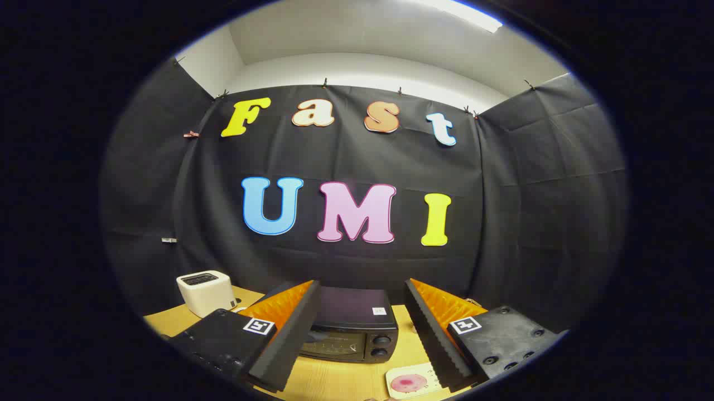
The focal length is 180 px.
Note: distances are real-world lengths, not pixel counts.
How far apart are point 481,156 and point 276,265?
4.857 feet

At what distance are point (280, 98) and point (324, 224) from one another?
3.173ft

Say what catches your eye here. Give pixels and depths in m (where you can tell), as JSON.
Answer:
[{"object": "pale plate", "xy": [410, 381]}, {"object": "white pop-up toaster", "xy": [205, 292]}, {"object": "wooden table", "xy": [334, 381]}, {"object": "black toaster oven", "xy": [357, 326], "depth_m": 0.283}]

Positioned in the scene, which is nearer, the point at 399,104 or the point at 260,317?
the point at 260,317

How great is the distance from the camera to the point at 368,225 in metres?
0.856

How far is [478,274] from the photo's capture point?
2.941ft

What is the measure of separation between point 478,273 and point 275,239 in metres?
1.178

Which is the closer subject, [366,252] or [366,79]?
[366,252]

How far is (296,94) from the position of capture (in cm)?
91.6

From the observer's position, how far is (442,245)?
89.9 cm

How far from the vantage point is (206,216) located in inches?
28.27

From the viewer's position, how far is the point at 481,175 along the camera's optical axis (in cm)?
101.9

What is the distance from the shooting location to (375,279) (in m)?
0.818

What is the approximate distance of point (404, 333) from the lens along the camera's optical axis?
0.452 meters

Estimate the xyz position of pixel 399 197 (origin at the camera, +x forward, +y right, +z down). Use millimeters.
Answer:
(901, 185, -56)

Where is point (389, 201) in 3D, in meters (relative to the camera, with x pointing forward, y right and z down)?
(0.889, 0.135, -0.036)

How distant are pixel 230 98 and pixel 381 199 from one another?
140.0 centimetres
